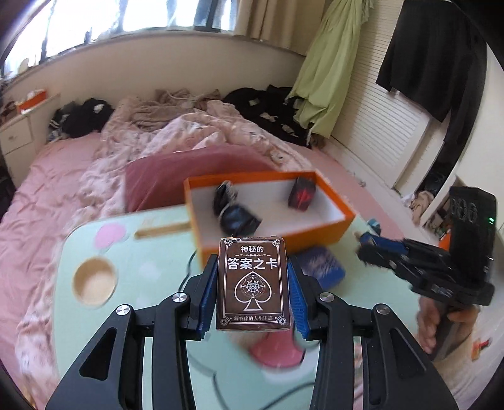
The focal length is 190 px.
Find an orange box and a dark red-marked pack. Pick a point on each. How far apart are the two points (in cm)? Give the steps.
Orange box: at (328, 230), depth ≈ 25.9 cm
Dark red-marked pack: at (301, 193), depth ≈ 33.1 cm
Gap across the image ≈ 6.3 cm
Depth gap = 33.1 - 25.9 = 7.2 cm
Total distance = √(gap across the image² + depth gap²) = √(6.3² + 7.2²) = 9.6 cm
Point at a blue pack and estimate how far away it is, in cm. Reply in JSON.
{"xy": [321, 265], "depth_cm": 24.8}
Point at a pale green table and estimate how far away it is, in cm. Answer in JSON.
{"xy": [151, 252], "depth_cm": 24.1}
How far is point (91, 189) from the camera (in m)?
0.43
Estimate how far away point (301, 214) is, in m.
0.35
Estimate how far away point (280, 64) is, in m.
1.11
